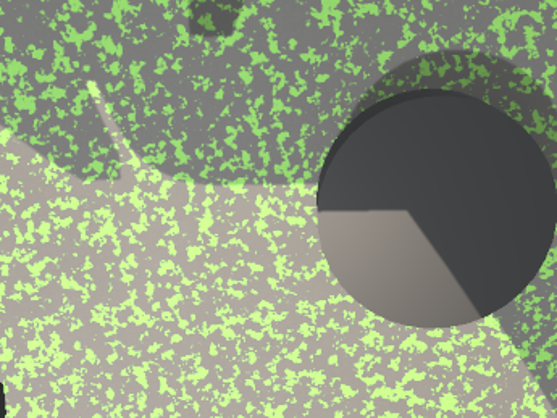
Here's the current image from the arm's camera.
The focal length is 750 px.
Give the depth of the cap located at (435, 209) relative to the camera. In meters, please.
0.14

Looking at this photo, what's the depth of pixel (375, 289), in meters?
0.15

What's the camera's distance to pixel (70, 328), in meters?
0.17

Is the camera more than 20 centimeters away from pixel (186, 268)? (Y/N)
N

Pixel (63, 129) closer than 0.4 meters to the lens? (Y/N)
Y

